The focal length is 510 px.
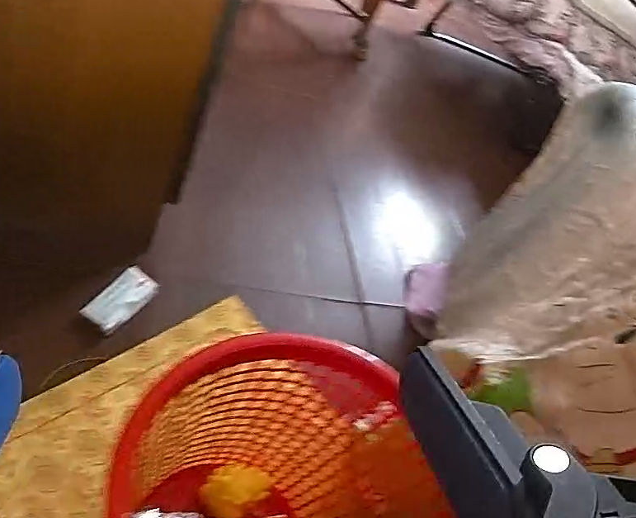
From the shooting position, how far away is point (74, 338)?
23.07 inches

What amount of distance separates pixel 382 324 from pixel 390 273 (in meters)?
0.118

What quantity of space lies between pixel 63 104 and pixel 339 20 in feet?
4.449

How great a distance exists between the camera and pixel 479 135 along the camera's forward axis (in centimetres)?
146.4

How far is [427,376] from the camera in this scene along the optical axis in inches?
4.07

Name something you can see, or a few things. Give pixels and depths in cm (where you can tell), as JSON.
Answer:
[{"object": "small white packet", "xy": [120, 301], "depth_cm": 63.0}, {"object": "yellow mat", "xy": [61, 487], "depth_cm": 33.4}, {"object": "red mesh basket", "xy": [160, 430]}]

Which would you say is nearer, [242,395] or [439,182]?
[242,395]

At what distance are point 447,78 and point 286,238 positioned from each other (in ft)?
3.669

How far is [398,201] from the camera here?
1.060 meters

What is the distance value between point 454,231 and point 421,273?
0.219 metres

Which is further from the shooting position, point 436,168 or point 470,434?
point 436,168

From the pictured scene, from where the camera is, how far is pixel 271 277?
0.793 m

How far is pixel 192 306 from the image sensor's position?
69.6 cm

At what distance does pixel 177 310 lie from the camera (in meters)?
0.684

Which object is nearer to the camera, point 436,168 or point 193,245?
point 193,245

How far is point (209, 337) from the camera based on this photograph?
1.607 ft

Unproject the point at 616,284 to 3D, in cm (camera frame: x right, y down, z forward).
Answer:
(22.0, 2.3, 32.4)

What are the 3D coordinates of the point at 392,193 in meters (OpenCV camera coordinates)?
(0.160, -0.135, 1.070)
